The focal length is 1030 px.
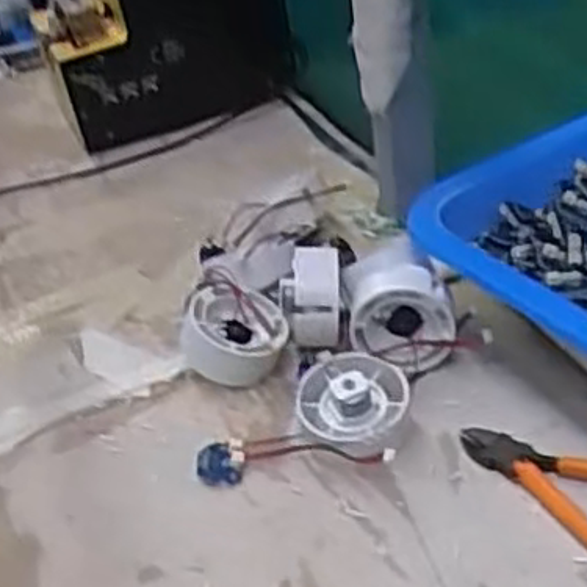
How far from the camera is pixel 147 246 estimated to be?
0.711 m

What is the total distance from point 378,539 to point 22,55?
0.800 m

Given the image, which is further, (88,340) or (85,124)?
(85,124)

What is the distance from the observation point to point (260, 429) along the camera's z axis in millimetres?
532

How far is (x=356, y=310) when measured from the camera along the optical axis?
21.61 inches

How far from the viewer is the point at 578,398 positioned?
1.697 feet

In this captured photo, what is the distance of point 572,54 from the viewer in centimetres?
108.6

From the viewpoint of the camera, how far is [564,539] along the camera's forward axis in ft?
1.442

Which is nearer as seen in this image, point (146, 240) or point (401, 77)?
point (401, 77)

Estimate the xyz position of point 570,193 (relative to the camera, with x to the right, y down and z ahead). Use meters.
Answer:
(0.157, -0.057, 0.580)

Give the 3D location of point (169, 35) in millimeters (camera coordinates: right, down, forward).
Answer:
(-99, -207, 844)

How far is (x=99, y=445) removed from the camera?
1.774 ft

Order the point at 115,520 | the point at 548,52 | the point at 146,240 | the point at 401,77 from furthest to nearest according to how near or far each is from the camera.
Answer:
1. the point at 548,52
2. the point at 146,240
3. the point at 401,77
4. the point at 115,520

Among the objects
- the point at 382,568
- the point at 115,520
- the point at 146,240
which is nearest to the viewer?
the point at 382,568

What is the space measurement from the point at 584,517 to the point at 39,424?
29.4 cm

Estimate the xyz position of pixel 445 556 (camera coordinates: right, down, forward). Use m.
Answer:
(0.066, 0.115, 0.445)

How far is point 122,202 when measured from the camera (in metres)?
0.790

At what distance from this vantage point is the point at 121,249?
718 mm

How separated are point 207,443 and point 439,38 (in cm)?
71.7

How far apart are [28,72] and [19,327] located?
47.7 centimetres

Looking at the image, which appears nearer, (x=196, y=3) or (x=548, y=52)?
(x=196, y=3)

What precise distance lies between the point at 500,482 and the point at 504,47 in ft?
2.420

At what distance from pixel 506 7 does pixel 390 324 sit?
693mm
